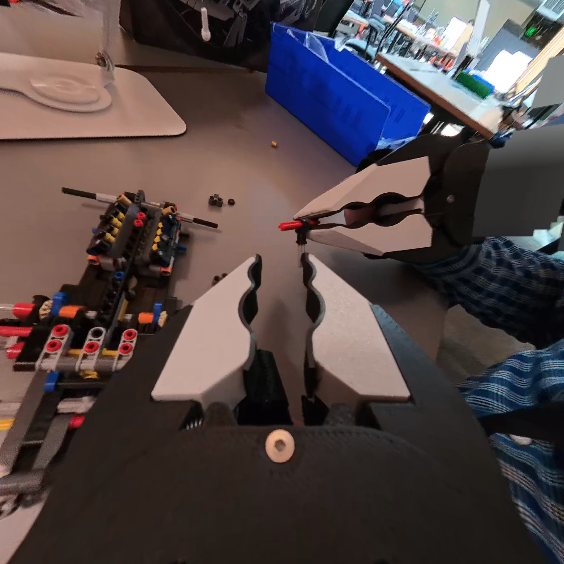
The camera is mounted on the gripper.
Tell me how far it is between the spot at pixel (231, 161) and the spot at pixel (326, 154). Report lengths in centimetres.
Looks like 20.5 centimetres.
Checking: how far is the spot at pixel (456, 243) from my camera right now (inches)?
Depth: 7.1 inches.
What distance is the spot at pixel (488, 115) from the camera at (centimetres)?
The depth is 142.0 centimetres.
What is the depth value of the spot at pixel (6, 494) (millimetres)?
I'd estimate 103 millimetres.
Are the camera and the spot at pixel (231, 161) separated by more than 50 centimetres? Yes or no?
No
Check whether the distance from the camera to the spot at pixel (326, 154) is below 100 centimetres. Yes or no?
Yes
